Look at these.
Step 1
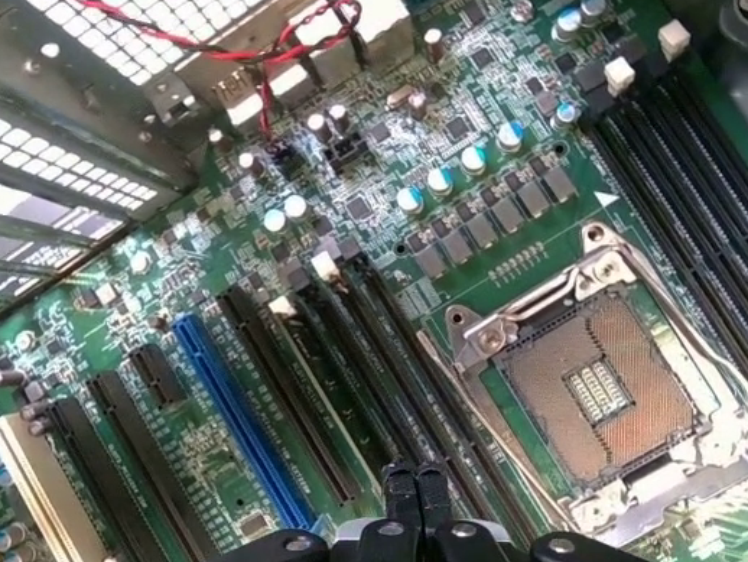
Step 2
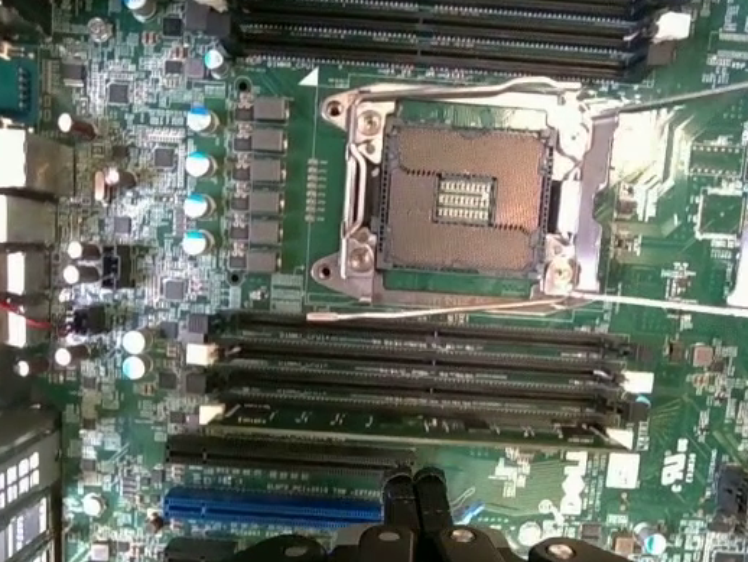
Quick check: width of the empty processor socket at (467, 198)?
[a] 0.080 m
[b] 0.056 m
b
